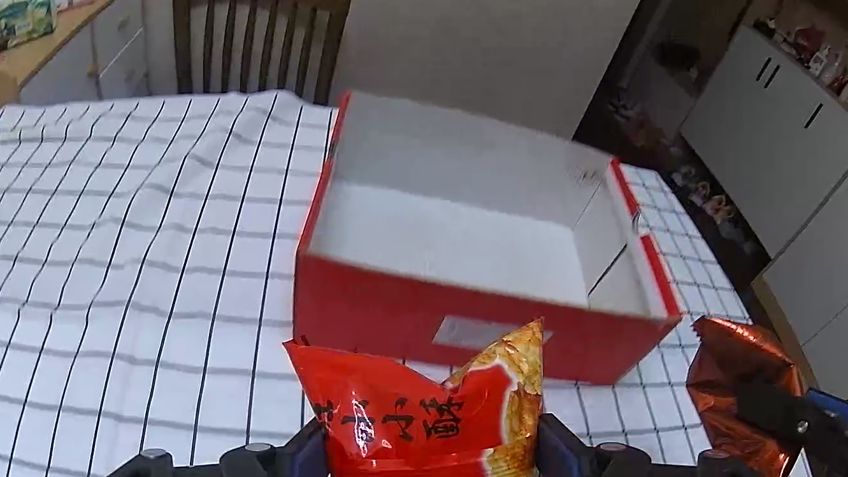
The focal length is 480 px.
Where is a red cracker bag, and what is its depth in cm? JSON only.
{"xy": [431, 467], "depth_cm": 12.0}
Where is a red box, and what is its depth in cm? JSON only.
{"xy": [448, 227], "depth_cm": 47.4}
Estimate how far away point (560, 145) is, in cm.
44.2
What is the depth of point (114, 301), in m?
0.326
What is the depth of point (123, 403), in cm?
28.4
